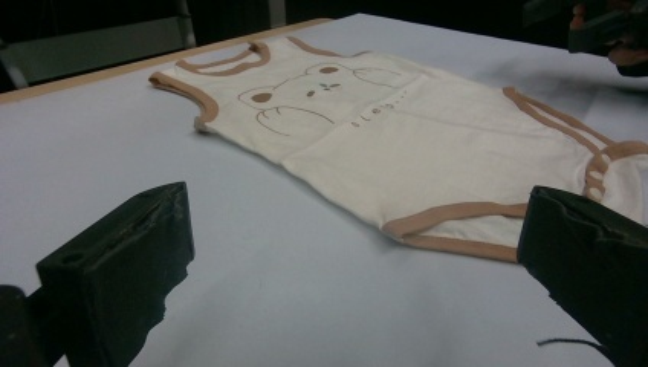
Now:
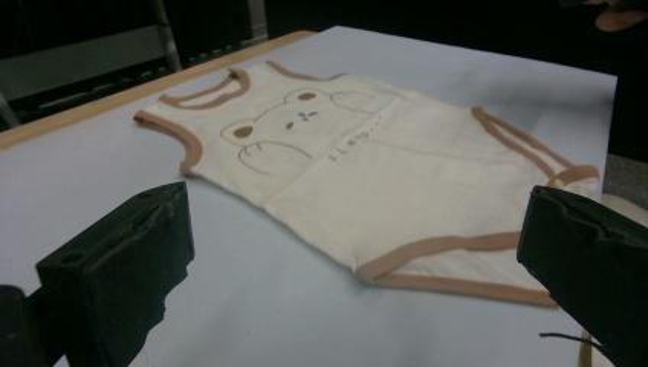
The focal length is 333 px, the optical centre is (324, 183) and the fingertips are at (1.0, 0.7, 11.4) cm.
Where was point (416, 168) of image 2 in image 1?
[446, 138]
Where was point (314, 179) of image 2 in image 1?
[335, 142]
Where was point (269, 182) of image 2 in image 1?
[288, 142]
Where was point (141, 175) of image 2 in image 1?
[153, 130]
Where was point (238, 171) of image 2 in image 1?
[255, 131]
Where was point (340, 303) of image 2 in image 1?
[365, 263]
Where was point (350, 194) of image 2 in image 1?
[375, 158]
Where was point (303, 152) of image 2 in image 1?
[325, 117]
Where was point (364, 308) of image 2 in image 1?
[392, 269]
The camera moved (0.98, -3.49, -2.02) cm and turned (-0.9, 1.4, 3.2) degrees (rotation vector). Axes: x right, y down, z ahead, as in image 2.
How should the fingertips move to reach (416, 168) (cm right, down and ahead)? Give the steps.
Match in image 1: (446, 138)
Lens distortion: small
Without the rotation = (446, 138) rotated by (0.9, -1.4, -3.2) degrees = (434, 127)
Disparity in y = 127 - 168 = -41 px
Pixels from centre = 127 - 183 = -56 px
Depth = (focal length * move down - pixels from centre * move ahead) / disparity = (333 * (-3.49) - (-56) * (-2.02)) / (-41) = (-1162.17 - 113.12) / (-41) = -1275.29 / (-41) = 31.1 cm
Right of the camera = (x - centre x) * depth / focal length = (416 - 324) * 31.1 / 333 = 8.6 cm
Down from the camera = (y - centre y) * depth / focal length = (168 - 183) * 31.1 / 333 = -1.4 cm
From the fingertips = (right, down, depth) - fingertips = (8.6, -1.4, 31.1) - (1.0, 0.7, 11.4) = (7.6, -2.1, 19.7) cm
Would closing now pinch that exact spot? no
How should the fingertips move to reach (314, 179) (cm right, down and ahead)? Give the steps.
Match in image 1: (335, 142)
Lens distortion: small
Without the rotation = (335, 142) rotated by (0.9, -1.4, -3.2) degrees = (324, 136)
Disparity in y = 136 - 179 = -43 px
Pixels from centre = 136 - 183 = -47 px
Depth = (focal length * move down - pixels from centre * move ahead) / disparity = (333 * (-3.49) - (-47) * (-2.02)) / (-43) = (-1162.17 - 94.94) / (-43) = -1257.11 / (-43) = 29.2 cm
Right of the camera = (x - centre x) * depth / focal length = (314 - 324) * 29.2 / 333 = -0.9 cm
Down from the camera = (y - centre y) * depth / focal length = (179 - 183) * 29.2 / 333 = -0.4 cm
From the fingertips = (right, down, depth) - fingertips = (-0.9, -0.4, 29.2) - (1.0, 0.7, 11.4) = (-1.9, -1.1, 17.8) cm
Would closing now pinch that exact spot? no
